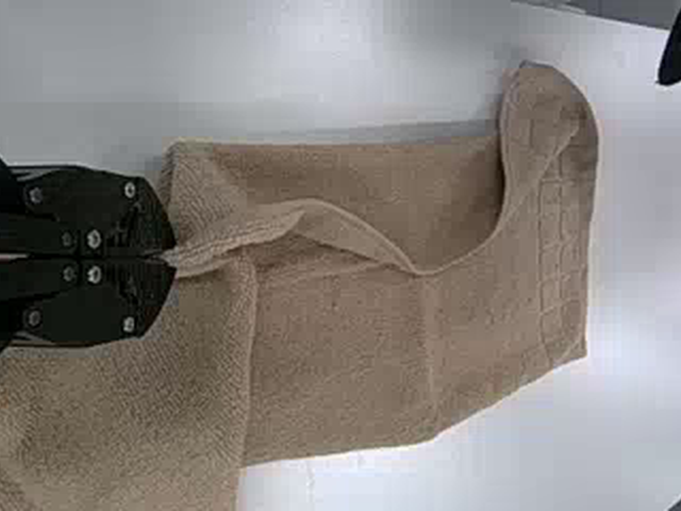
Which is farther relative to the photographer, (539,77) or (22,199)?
(539,77)

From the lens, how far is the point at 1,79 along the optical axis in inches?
7.64

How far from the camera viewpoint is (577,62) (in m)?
0.407

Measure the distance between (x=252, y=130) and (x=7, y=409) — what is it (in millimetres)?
180

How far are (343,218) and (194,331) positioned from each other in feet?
0.325

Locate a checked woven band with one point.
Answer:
(558,250)

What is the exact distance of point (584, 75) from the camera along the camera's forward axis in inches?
16.30

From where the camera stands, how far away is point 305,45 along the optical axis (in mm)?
268

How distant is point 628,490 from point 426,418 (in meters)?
0.384

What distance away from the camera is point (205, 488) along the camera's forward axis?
0.234 meters

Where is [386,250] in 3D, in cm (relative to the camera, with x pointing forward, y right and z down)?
(28.7, 2.8, -0.3)

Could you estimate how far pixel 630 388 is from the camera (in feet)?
1.724

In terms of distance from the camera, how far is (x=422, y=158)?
313mm

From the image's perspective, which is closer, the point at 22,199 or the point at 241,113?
the point at 22,199

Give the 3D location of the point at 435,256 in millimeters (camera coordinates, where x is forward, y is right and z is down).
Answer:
(331, 67, 1)

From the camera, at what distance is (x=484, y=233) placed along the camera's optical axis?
35.6 centimetres

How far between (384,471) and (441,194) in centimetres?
20.6

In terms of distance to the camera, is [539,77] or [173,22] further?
[539,77]
